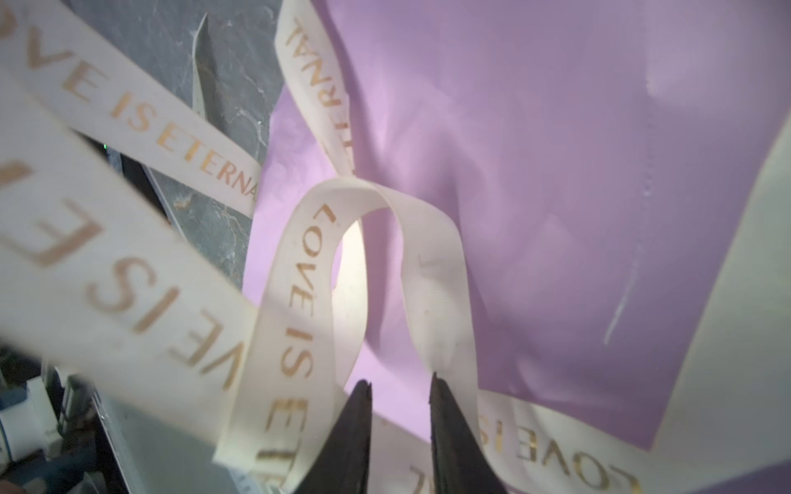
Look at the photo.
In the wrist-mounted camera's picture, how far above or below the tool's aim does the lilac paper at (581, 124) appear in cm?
According to the wrist camera, the lilac paper sits relative to the claw's center line at 7.9 centimeters up.

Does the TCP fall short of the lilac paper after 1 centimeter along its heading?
yes

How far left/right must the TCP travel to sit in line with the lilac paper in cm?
Seen from the wrist camera, the lilac paper is offset from the fingertips by 5.4 centimeters to the right.

